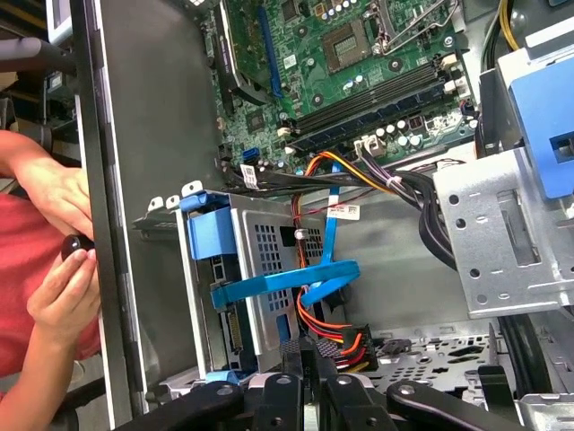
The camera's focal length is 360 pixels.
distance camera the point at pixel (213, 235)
Approx. 8 inches.

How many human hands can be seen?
Two human hands can be seen.

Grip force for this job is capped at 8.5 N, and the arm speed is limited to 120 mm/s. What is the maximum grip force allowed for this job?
8.5 N

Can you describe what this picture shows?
A black gripper reaches into an open computer with a green circuit board, bundled cables and metal brackets, while a person in a red top sits to the left.

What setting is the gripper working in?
It is working inside an open metal computer case.

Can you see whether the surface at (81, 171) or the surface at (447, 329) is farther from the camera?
The surface at (81, 171).

